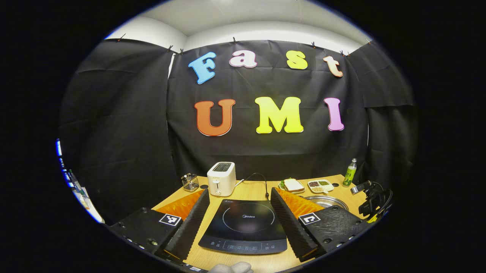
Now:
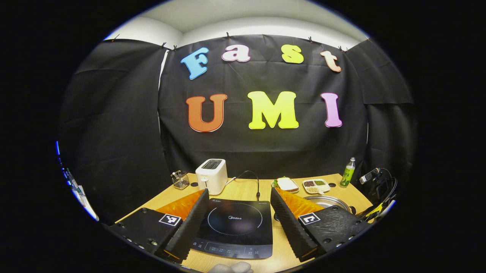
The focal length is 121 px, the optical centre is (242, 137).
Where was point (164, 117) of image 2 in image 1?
[172, 120]
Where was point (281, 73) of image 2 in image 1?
[286, 79]
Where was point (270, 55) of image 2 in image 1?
[276, 61]
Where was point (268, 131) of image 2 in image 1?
[275, 135]
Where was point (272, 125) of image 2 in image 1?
[278, 129]
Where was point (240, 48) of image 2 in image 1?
[247, 54]
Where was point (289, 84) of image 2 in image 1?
[294, 89]
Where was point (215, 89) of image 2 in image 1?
[223, 94]
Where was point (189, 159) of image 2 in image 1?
[197, 162]
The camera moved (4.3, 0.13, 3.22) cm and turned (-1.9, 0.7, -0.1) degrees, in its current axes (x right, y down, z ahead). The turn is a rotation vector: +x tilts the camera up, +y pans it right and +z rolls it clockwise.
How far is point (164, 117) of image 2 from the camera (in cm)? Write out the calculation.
Same point in image 1: (172, 120)
Lens distortion: too large to triangulate
Depth by eye ≈ 79.5 cm
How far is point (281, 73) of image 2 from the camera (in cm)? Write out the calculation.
Same point in image 1: (286, 79)
Lens distortion: too large to triangulate
Depth by eye ≈ 70.8 cm
